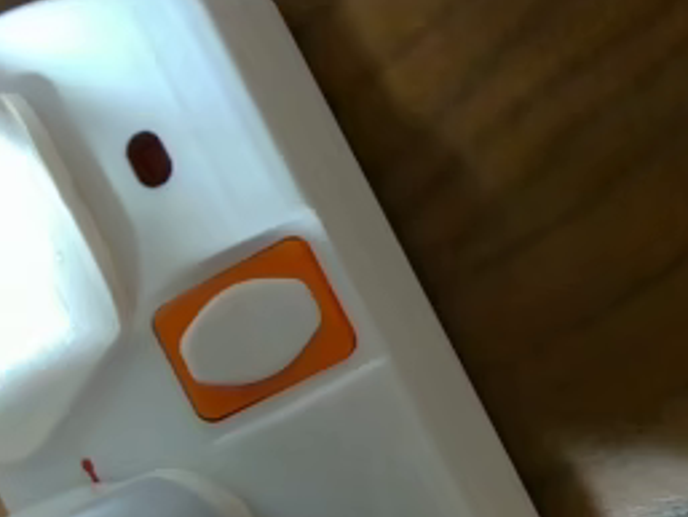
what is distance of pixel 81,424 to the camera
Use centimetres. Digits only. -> 11.4
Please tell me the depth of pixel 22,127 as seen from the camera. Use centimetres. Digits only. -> 10.7
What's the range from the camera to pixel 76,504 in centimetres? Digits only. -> 10.2
